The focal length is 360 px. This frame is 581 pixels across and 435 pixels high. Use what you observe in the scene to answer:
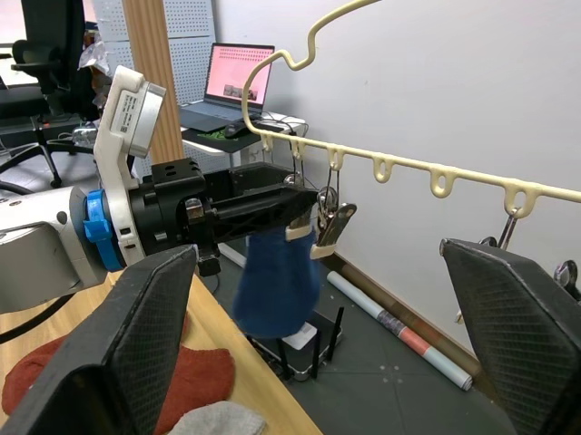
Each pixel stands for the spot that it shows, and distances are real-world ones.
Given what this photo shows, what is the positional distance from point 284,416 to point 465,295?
0.953ft

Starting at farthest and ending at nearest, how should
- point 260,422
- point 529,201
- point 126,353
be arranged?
point 260,422
point 529,201
point 126,353

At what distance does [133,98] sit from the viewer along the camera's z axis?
0.586 ft

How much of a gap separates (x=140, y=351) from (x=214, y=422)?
11.55 inches

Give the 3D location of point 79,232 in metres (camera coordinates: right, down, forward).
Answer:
(-0.111, 0.009, 0.184)

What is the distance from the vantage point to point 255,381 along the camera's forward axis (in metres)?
0.35

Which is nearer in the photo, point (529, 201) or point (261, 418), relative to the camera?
point (529, 201)

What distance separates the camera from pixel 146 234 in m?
0.19

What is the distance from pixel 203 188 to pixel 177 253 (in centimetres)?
10.5

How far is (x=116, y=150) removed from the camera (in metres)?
0.18

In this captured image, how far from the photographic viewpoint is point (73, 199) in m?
0.19

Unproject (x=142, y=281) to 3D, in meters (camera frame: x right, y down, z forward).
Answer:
(-0.031, 0.014, 0.074)

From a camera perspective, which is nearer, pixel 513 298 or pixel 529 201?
pixel 513 298

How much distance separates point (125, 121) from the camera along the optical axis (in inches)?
7.11

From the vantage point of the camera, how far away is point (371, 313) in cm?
130.9

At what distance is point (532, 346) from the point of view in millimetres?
67

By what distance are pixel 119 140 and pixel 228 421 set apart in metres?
0.26

